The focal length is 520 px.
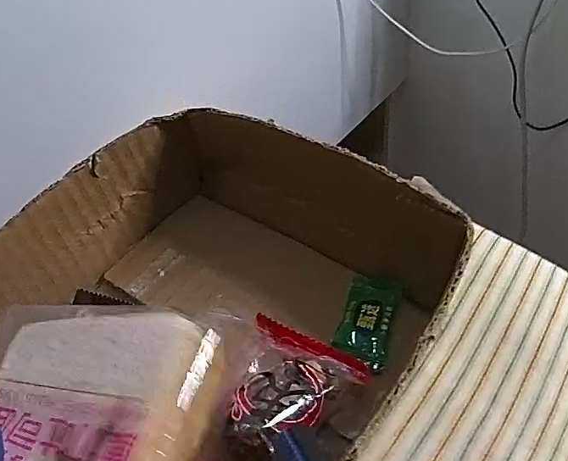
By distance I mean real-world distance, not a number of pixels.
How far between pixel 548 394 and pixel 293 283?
0.446ft

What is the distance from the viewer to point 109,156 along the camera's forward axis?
248 millimetres

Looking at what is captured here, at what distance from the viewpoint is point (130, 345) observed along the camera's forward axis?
0.155 metres

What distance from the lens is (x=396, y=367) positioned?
22.0 cm

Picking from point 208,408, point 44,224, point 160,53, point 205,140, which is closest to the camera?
point 208,408

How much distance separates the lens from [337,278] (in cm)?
25.7

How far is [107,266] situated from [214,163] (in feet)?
0.264

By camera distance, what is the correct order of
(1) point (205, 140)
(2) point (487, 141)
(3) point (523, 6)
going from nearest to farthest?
1. (1) point (205, 140)
2. (3) point (523, 6)
3. (2) point (487, 141)

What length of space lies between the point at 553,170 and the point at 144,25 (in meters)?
0.488

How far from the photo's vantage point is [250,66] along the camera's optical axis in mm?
389

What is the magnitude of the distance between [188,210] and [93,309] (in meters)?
0.127

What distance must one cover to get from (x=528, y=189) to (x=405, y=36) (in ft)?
0.752

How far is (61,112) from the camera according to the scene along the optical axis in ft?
0.877

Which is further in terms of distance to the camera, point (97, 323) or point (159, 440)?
point (97, 323)

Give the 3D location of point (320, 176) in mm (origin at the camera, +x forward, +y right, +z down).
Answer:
(244, 18, -25)

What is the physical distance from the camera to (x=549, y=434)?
0.648 feet

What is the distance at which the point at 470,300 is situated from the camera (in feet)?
0.818

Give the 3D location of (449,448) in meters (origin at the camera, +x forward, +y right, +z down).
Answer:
(0.197, 0.074, 0.085)

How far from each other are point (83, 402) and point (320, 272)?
0.472ft

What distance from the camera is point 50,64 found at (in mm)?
249

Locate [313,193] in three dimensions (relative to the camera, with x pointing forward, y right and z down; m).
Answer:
(0.255, 0.015, -0.018)

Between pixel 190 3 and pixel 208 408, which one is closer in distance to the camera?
pixel 208 408

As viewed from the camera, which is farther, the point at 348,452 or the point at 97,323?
the point at 97,323
